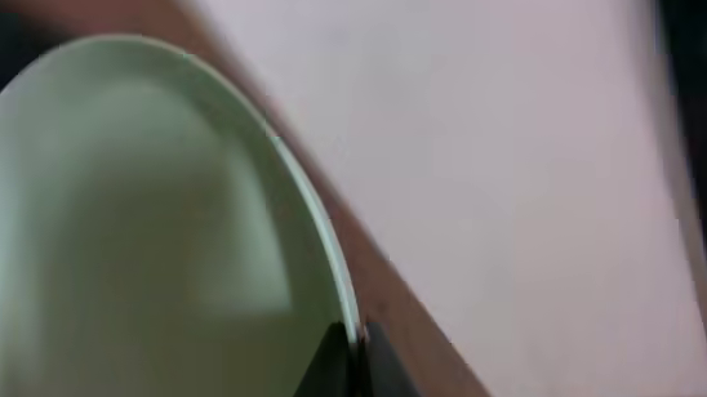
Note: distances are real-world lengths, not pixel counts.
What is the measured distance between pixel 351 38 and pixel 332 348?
0.388 m

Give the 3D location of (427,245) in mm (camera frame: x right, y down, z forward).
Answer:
(104, 66, 591)

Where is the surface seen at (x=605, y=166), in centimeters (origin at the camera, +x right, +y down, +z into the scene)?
(27.0, -3.4, 45.2)

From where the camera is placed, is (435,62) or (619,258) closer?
(435,62)

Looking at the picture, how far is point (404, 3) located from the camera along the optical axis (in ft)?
1.263

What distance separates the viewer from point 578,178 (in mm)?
468

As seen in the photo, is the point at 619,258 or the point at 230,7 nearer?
the point at 230,7

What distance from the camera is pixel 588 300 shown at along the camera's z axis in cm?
58.9

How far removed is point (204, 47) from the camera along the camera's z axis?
1.396ft

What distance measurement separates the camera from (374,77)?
17.30 inches

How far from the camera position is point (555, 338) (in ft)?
2.166

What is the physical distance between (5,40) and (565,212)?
544 millimetres

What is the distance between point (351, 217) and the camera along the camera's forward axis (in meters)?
0.584

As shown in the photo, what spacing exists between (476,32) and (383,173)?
0.195 meters

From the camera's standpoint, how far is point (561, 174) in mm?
469

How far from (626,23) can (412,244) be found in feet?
1.152

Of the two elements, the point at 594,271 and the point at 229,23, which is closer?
the point at 229,23

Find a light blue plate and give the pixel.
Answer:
(129, 255)
